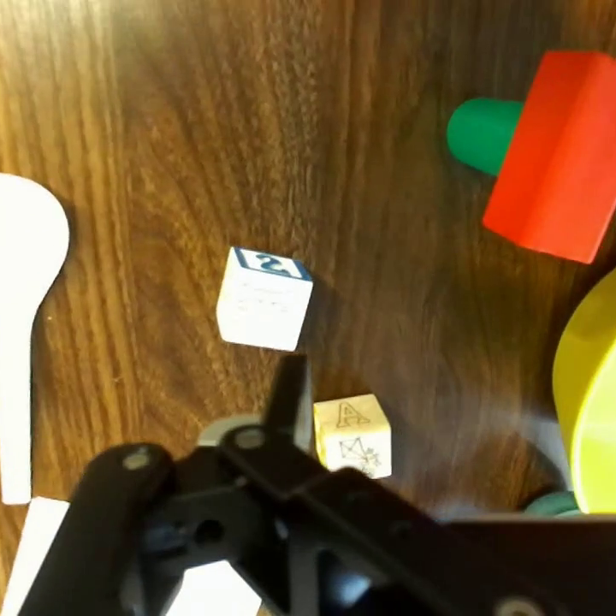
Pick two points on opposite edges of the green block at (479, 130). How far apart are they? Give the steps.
Actual size: about 2.7 cm
Opposite edges: (467, 165), (491, 98)
Size in pixels = sqrt((491 - 467)^2 + (165 - 98)^2) = 71 px
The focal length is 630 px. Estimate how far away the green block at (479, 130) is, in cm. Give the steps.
Distance from the camera = focal length * actual size / size in pixels = 630 * 2.7 / 71 = 24.0 cm
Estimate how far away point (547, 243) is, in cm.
20.1
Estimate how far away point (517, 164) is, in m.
0.208
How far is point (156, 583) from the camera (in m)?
0.104
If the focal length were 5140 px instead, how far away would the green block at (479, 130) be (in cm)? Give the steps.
Distance from the camera = focal length * actual size / size in pixels = 5140 * 2.7 / 71 = 195.5 cm
